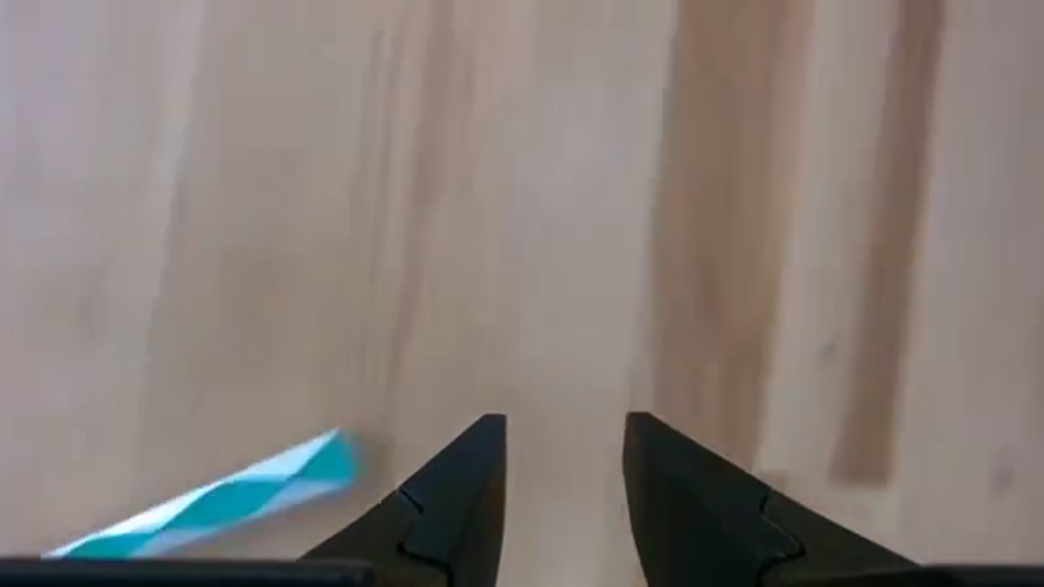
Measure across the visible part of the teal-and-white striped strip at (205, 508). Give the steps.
True size ≈ 1.3 cm
Edges: (196, 487), (216, 533)
Size in pixels = √((216 − 196)² + (533 − 487)²) = 50 px
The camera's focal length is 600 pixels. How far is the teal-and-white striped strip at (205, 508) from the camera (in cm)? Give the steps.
Distance = focal length × true size / size in pixels = 600 × 1.3 / 50 = 15.6 cm
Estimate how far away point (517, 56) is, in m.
0.175
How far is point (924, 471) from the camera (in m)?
0.183
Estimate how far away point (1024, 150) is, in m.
0.190
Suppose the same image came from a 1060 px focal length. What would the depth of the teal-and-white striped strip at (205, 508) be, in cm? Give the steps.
Distance = focal length × true size / size in pixels = 1060 × 1.3 / 50 = 27.6 cm
